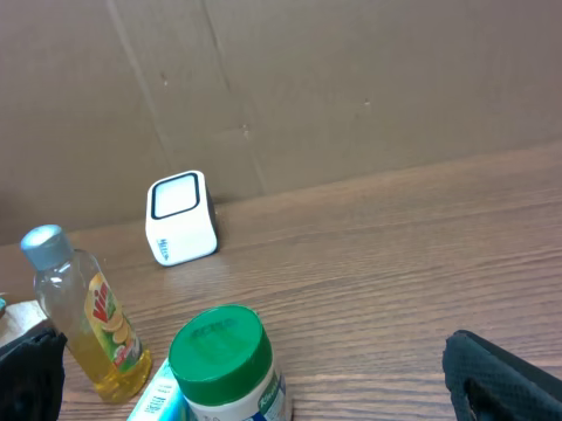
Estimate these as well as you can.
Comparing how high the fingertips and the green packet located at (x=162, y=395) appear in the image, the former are higher.
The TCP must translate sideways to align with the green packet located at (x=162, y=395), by 0.072 m to the left.
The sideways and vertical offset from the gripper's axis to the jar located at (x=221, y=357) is 0.027 m to the left and 0.111 m down.
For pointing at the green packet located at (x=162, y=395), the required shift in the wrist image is down.
